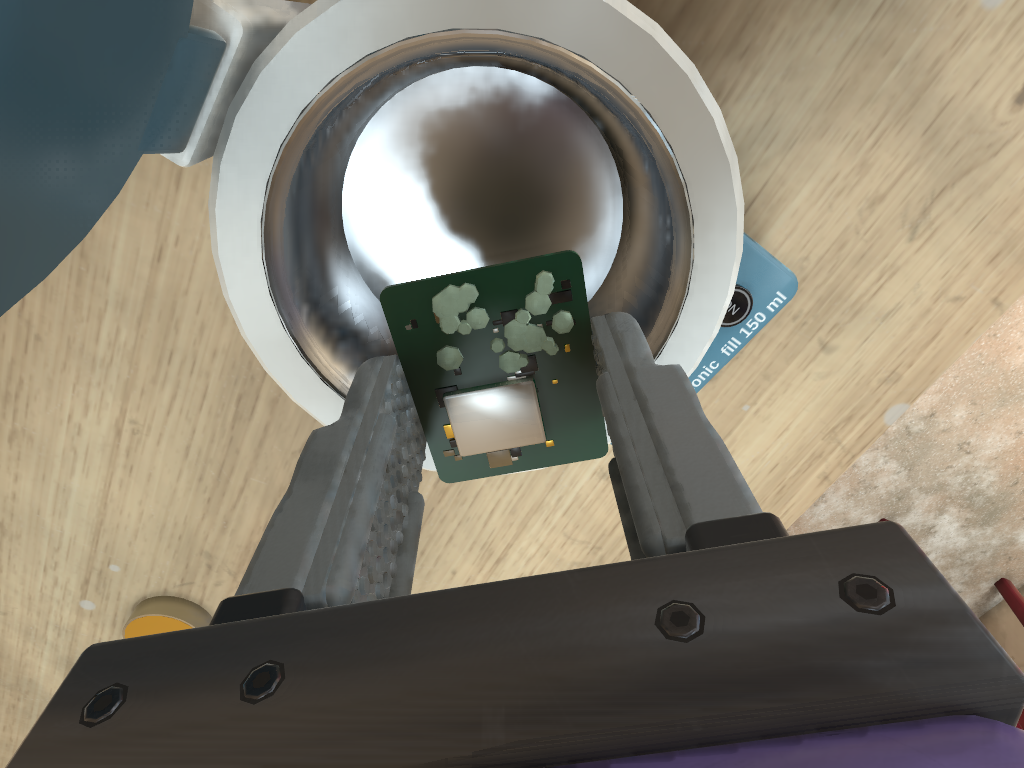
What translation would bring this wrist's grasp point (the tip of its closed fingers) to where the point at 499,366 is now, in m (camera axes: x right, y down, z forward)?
(-0.001, -0.004, -0.005)

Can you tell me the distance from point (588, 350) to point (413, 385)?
0.045m

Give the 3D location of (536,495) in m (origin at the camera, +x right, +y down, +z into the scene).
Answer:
(0.014, 0.065, 0.347)

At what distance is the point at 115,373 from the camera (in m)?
0.299

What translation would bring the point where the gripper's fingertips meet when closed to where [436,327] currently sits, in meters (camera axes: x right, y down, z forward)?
(-0.016, -0.013, -0.010)

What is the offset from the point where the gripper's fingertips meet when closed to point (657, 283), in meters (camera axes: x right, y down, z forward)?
(0.047, -0.031, 0.030)

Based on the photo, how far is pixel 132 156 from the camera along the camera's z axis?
132 millimetres

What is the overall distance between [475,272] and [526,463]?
0.187 feet

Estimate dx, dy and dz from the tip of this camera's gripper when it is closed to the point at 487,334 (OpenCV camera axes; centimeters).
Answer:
(-0.4, -1.2, -0.8)

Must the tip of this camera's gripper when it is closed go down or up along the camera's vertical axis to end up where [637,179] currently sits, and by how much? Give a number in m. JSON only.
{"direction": "up", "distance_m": 0.063}

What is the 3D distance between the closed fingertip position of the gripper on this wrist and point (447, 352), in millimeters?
17

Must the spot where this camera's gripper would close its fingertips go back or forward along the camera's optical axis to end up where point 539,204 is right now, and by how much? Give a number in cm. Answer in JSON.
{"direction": "forward", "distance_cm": 5.6}

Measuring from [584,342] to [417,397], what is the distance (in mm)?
45

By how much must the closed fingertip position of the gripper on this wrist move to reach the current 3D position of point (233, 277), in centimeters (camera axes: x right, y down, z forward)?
(-7.6, -2.9, 1.3)

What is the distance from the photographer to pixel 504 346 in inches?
5.73

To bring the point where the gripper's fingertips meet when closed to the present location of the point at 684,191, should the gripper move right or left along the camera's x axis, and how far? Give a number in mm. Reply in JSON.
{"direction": "right", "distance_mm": 48}

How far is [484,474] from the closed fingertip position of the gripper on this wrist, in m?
0.030

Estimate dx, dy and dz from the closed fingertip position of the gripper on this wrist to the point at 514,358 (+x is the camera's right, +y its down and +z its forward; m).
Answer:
(0.003, -0.006, -0.006)

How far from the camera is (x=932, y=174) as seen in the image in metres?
0.258

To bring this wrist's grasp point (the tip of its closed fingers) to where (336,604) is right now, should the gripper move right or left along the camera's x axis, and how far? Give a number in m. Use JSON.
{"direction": "left", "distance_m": 0.023}
